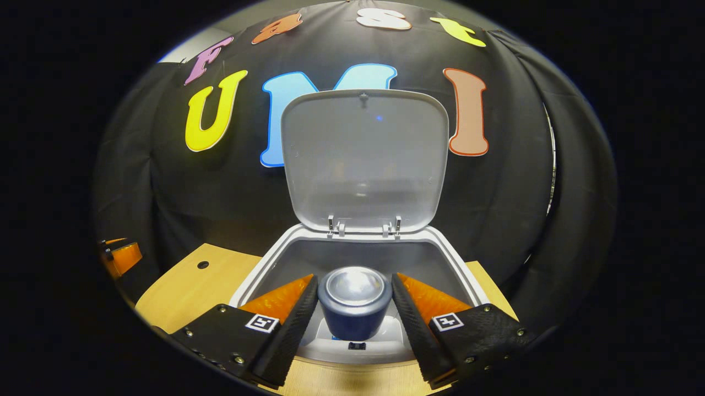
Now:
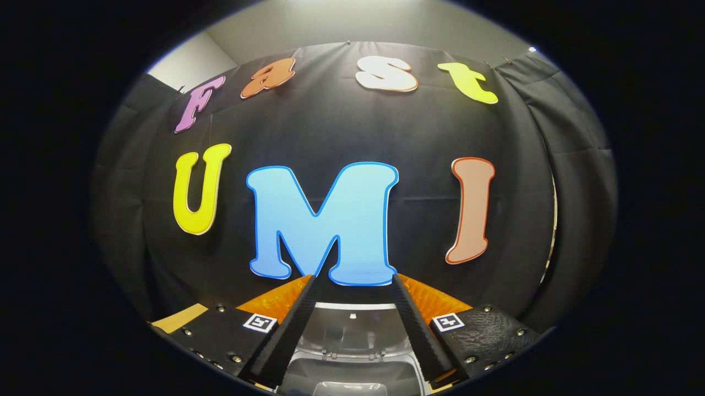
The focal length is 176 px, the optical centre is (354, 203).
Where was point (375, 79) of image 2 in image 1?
[374, 21]
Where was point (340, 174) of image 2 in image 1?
[346, 71]
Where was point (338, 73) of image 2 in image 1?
[341, 18]
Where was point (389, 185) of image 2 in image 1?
[389, 77]
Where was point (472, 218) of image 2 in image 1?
[469, 115]
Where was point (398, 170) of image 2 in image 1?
[396, 69]
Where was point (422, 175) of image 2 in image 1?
[417, 75]
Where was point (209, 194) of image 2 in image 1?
[224, 109]
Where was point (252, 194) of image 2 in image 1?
[268, 95]
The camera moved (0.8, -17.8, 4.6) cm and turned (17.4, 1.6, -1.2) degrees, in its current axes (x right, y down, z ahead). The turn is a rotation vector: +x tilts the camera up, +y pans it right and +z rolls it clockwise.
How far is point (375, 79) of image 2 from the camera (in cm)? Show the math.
Same point in image 1: (374, 21)
Lens distortion: too large to triangulate
Estimated depth ≈ 38.8 cm
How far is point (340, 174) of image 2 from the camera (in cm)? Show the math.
Same point in image 1: (346, 71)
Lens distortion: too large to triangulate
Estimated depth ≈ 34.2 cm
